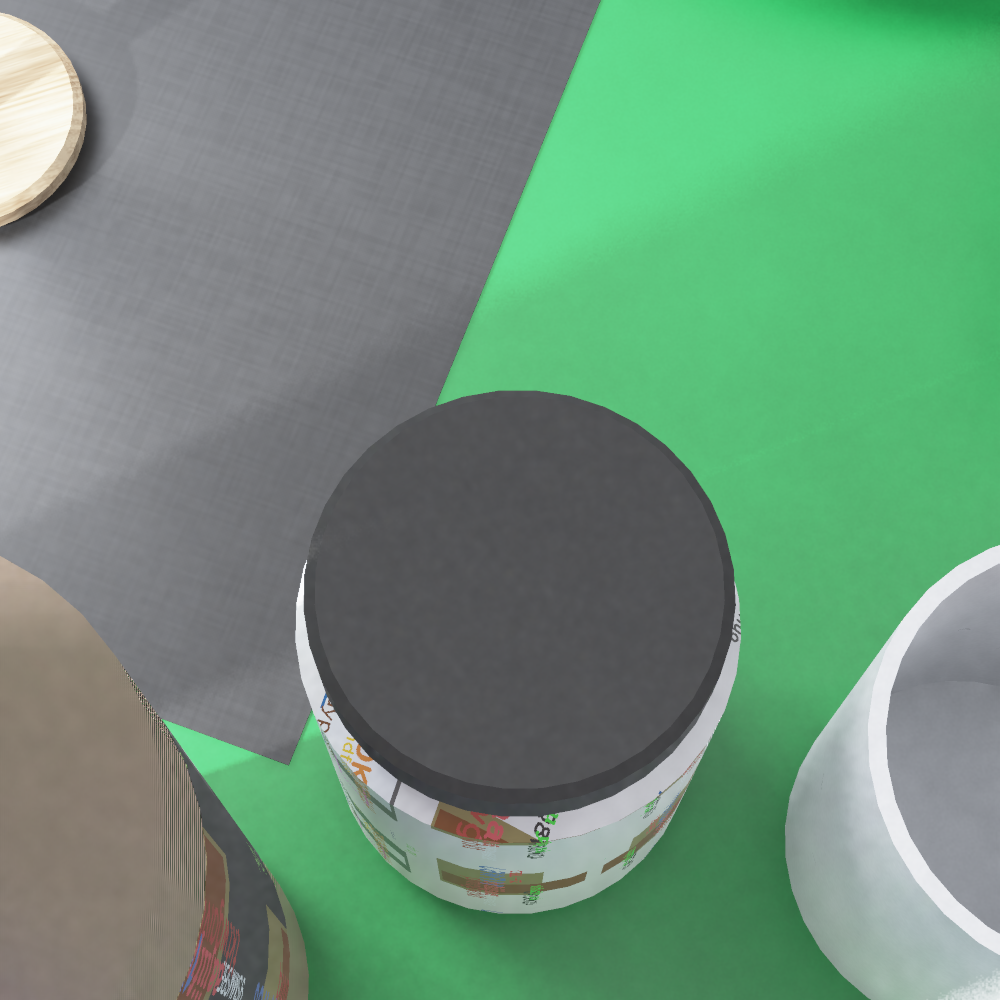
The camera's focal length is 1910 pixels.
What depth would a depth sensor at the camera report for the jar at (x=517, y=645) (cm)? 30.4
Depth to pixel (x=325, y=711), please. In cm, please. 31.9
Tell me: pixel (x=495, y=903) or pixel (x=663, y=697), which is nearer the camera? pixel (x=663, y=697)
Depth of pixel (x=210, y=5) from the viewer (cm)? 47.6
